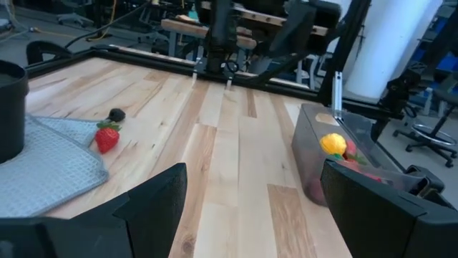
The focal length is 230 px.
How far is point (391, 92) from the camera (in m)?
0.77
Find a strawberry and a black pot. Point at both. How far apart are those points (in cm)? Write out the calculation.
Strawberry: at (107, 135), depth ~ 34.1 cm
Black pot: at (13, 74), depth ~ 29.1 cm
Offset across the image ~ 12.2 cm
Depth offset = 34.1 - 29.1 = 5.0 cm
Total distance = sqrt(offset across the image**2 + depth offset**2) = sqrt(12.2**2 + 5.0**2) = 13.2 cm
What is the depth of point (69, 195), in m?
0.26
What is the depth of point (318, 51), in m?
0.30
